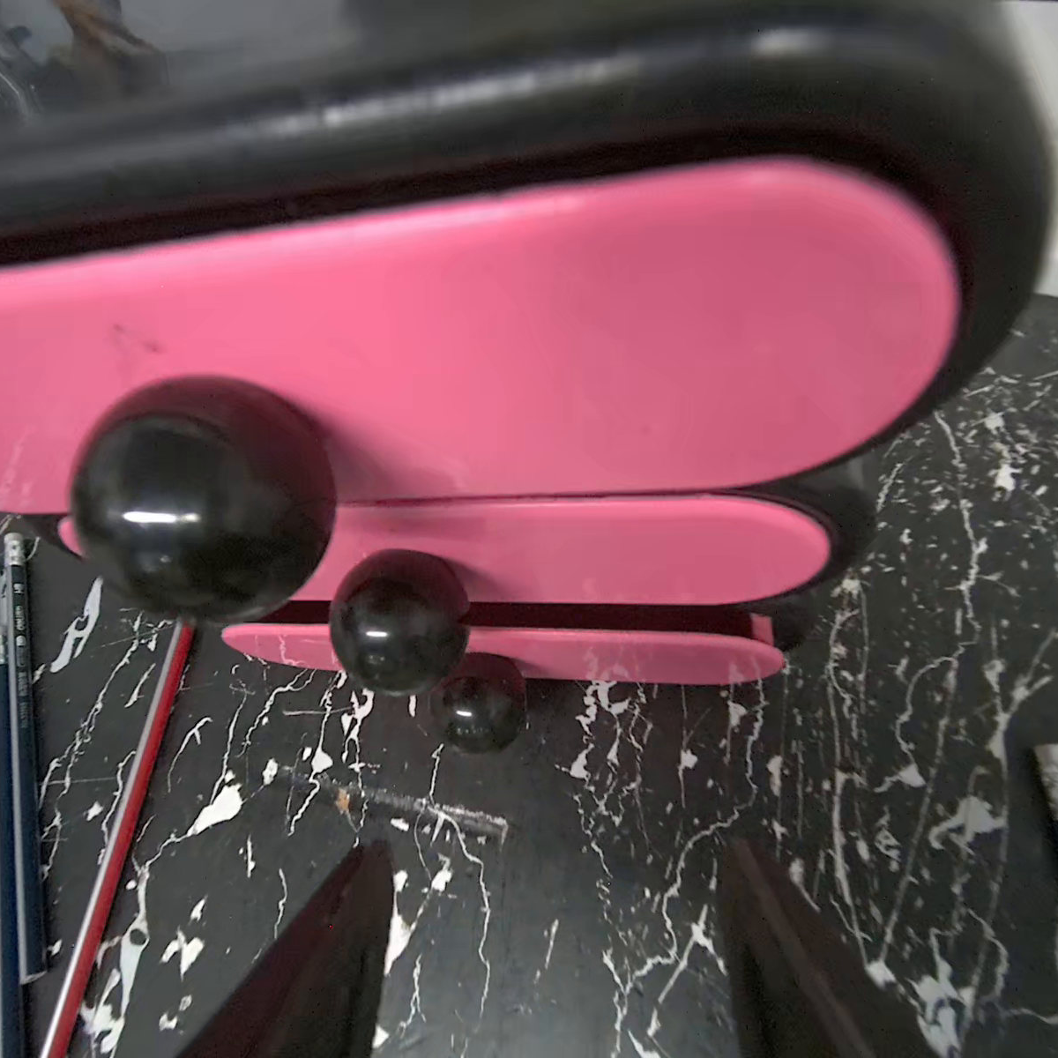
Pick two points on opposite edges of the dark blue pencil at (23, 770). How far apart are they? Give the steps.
Real size: about 18.7 cm
Endpoints: (12, 533), (33, 980)
Apparent size = sqrt((33 - 12)^2 + (980 - 533)^2) = 447 px
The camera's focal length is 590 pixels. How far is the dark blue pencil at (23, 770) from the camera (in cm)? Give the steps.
Depth = focal length * real size / apparent size = 590 * 18.7 / 447 = 24.7 cm
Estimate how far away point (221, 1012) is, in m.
0.061
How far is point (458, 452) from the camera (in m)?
0.083
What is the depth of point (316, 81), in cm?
5.1
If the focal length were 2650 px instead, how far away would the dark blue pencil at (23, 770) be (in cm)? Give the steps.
Depth = focal length * real size / apparent size = 2650 * 18.7 / 447 = 110.9 cm
